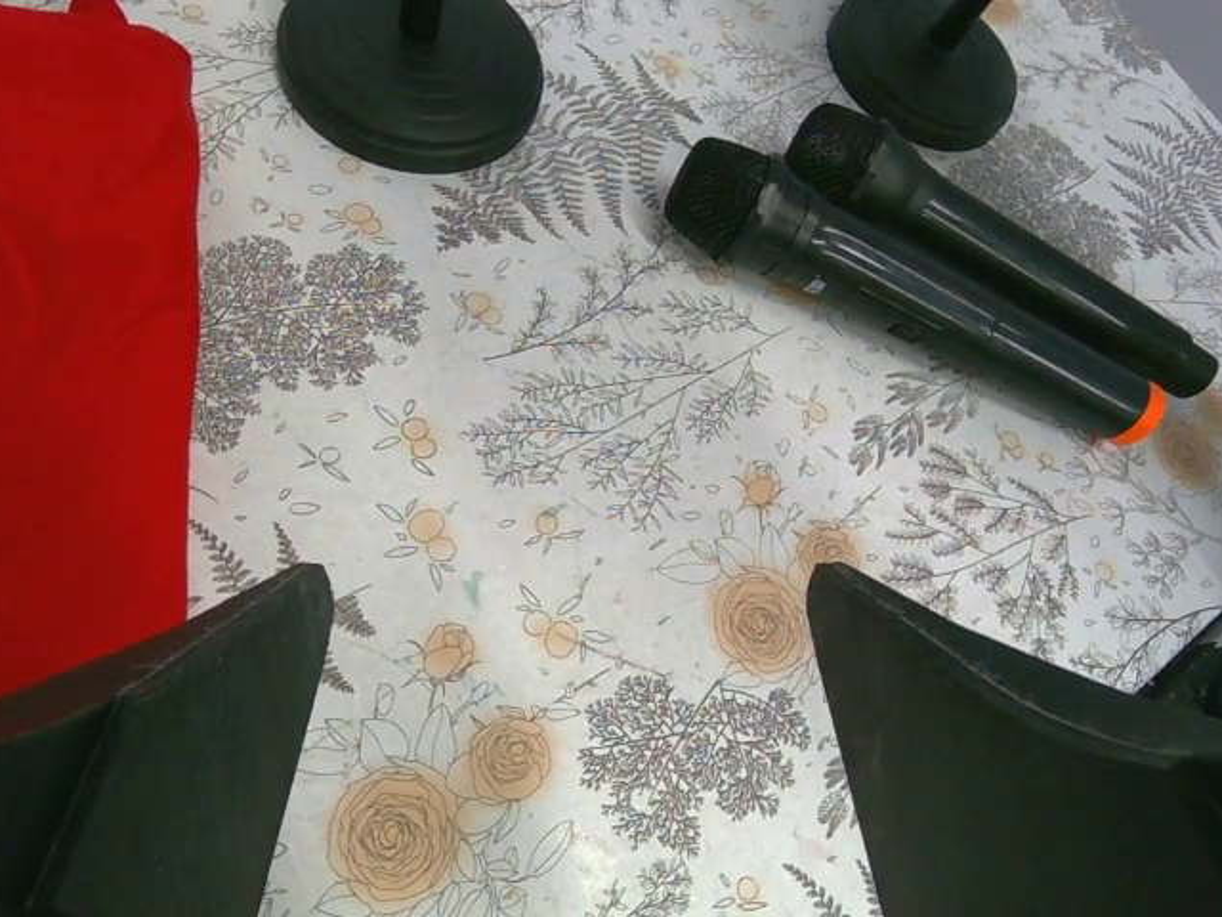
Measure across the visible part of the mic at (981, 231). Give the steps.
Physical size ≈ 23.3 cm
Endpoints: (798, 129), (1216, 363)
Apparent size = √((1216 - 798)² + (363 - 129)²) = 479 px
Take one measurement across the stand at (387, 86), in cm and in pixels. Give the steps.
Physical size ≈ 10.8 cm
Endpoints: (283, 86), (541, 86)
Apparent size = 541 - 283 = 258 px
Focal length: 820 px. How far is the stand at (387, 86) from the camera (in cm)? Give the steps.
Depth = focal length · physical size / apparent size = 820 · 10.8 / 258 = 34.3 cm
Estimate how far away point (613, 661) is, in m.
0.285
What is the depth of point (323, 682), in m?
0.258
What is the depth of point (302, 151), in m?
0.329
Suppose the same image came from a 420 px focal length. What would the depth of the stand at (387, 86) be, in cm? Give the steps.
Depth = focal length · physical size / apparent size = 420 · 10.8 / 258 = 17.6 cm
